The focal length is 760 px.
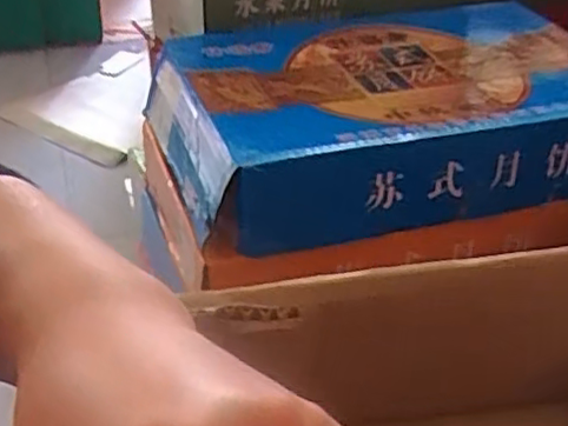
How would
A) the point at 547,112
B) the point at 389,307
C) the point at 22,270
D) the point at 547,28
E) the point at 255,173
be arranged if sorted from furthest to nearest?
the point at 547,28 → the point at 547,112 → the point at 255,173 → the point at 389,307 → the point at 22,270

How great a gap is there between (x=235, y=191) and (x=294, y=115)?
109 millimetres

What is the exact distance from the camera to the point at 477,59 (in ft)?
3.034

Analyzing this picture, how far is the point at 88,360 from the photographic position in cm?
18.2

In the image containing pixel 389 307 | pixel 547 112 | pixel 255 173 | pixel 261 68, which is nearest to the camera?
pixel 389 307

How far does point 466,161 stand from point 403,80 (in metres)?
0.189

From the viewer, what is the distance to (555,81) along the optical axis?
0.851 metres

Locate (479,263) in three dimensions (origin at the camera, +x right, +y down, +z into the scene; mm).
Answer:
(84, 21, 323)

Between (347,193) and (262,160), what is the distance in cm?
10.3

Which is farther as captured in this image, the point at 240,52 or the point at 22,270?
the point at 240,52

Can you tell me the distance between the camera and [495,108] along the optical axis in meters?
0.779

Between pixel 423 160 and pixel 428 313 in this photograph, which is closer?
pixel 428 313

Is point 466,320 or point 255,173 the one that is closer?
point 466,320

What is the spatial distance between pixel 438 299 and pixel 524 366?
2.53 inches

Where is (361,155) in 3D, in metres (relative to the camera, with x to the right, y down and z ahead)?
(0.071, -0.052, 0.694)

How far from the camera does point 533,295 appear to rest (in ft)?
1.098

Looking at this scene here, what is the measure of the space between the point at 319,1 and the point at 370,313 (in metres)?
0.825

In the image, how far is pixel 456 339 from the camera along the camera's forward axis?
0.344 metres

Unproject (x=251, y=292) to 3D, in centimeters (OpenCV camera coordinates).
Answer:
(-1.4, 3.4, 32.5)

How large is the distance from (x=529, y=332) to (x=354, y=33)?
2.170 feet

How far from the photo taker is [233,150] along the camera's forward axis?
0.668 metres

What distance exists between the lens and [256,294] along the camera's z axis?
0.325m

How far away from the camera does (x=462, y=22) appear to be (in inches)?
41.60
